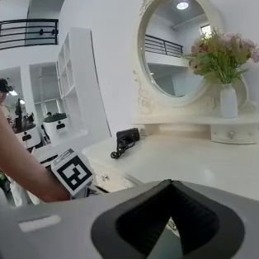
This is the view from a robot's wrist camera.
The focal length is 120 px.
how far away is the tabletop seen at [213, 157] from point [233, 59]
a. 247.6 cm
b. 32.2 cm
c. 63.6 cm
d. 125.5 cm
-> b. 32.2 cm
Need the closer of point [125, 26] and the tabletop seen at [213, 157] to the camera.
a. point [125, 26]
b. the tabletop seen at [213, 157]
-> b. the tabletop seen at [213, 157]
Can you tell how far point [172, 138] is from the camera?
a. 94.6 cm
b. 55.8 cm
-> b. 55.8 cm
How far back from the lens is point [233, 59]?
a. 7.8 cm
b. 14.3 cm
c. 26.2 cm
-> c. 26.2 cm
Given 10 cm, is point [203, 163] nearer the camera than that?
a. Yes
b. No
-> b. No
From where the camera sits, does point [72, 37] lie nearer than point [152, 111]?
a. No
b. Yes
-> a. No
